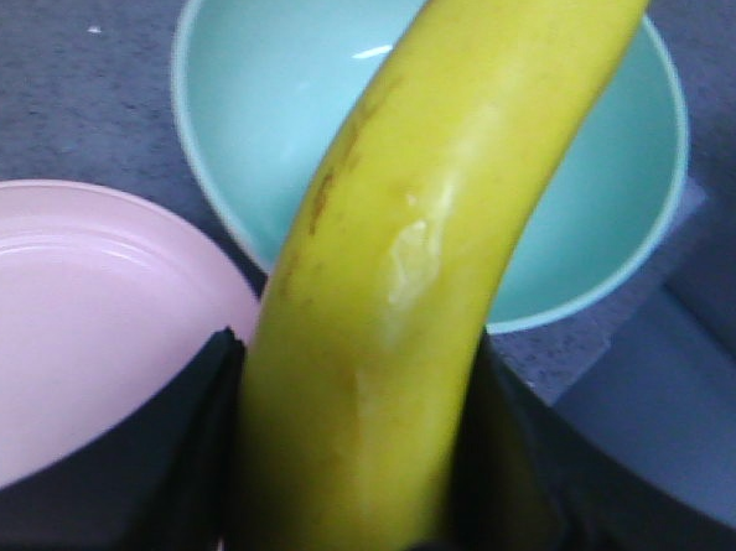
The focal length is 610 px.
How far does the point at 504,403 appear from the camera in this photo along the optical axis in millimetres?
97

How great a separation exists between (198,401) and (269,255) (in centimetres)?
11.4

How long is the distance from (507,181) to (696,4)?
39.8 centimetres

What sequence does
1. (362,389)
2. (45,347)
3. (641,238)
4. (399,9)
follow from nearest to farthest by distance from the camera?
(362,389)
(641,238)
(45,347)
(399,9)

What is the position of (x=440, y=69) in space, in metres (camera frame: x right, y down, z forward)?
(0.012, -0.033, 0.097)

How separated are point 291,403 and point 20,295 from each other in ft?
0.679

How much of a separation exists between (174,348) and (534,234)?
6.59 inches

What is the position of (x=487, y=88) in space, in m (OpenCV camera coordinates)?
(0.019, -0.030, 0.096)

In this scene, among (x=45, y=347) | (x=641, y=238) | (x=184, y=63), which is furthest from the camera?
(x=45, y=347)

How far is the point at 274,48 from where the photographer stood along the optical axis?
27.5 cm

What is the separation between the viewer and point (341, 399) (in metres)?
0.093

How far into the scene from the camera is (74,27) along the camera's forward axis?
0.304 meters

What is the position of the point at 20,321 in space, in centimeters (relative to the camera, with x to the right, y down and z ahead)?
(-14.3, 1.9, 25.1)

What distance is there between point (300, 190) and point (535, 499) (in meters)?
0.221

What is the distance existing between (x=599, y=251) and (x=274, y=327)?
0.179m

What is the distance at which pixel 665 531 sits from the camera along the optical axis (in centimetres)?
6.7

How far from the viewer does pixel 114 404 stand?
0.250 meters

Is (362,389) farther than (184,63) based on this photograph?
No

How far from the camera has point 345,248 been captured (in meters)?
0.093

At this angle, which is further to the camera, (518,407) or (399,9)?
(399,9)

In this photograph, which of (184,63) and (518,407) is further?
(184,63)

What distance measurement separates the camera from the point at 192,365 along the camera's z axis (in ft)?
0.340

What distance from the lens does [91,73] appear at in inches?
11.73
